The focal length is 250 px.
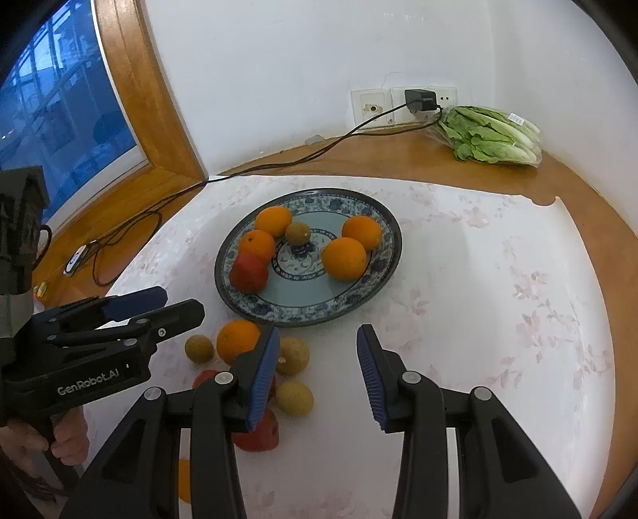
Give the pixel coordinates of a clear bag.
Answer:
(495,136)

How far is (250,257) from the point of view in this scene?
0.196 metres

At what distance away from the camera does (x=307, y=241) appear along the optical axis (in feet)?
0.798

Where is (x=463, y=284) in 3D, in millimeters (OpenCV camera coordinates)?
(120, 14, 179)

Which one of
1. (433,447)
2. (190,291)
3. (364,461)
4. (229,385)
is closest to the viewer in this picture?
(433,447)

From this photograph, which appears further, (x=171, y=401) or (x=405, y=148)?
(x=405, y=148)

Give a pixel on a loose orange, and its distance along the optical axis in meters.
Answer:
(237, 339), 0.154 meters

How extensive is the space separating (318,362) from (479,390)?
4.63 inches

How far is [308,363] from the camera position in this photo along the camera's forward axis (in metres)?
0.156

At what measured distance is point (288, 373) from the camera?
15.2 cm

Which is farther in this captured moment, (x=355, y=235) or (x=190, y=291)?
(x=190, y=291)

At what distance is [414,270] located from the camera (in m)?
0.200

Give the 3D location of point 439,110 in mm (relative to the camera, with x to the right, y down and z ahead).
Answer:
(240, -315, 375)

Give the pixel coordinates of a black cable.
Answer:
(279,166)

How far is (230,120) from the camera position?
15.37 inches

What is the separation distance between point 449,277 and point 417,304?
0.133 feet

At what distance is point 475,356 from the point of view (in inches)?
5.50

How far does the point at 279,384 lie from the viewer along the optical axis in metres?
0.155

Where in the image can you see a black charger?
(421, 100)

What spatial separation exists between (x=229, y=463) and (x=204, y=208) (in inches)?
14.64

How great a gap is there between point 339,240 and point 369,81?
41.1cm
